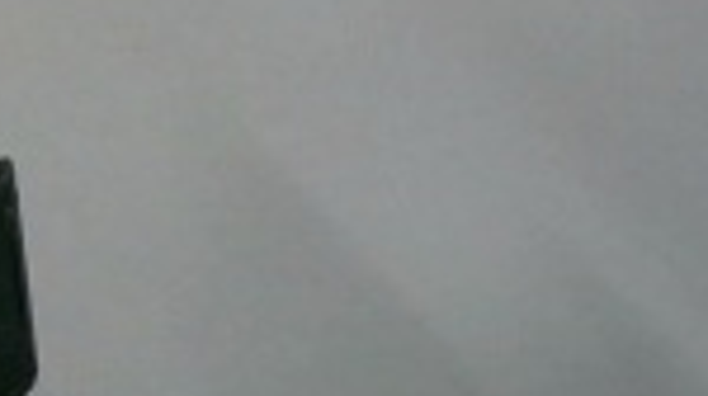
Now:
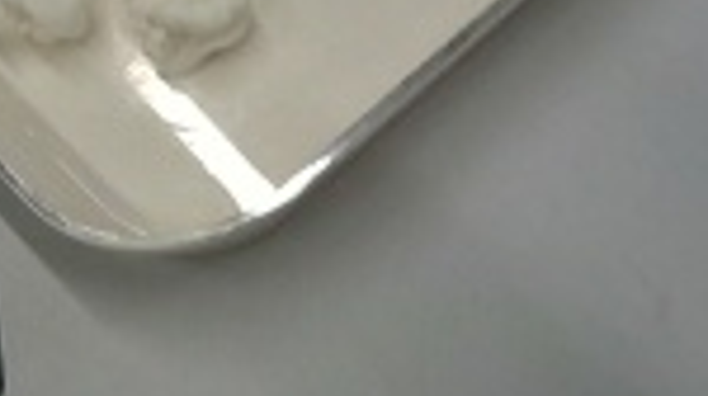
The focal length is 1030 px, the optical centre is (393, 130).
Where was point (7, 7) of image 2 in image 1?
out of view
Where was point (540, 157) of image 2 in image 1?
out of view
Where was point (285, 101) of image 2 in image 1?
out of view
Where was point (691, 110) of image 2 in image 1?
out of view
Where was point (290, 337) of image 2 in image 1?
out of view
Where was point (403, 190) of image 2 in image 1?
out of view
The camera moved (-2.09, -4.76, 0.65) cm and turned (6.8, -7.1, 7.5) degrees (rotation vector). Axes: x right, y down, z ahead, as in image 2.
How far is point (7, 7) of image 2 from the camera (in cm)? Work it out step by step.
Match in image 1: out of view, so can't triangulate
Depth: about 18.8 cm
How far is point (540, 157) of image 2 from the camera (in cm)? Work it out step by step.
Match in image 1: out of view, so can't triangulate
Depth: about 17.7 cm
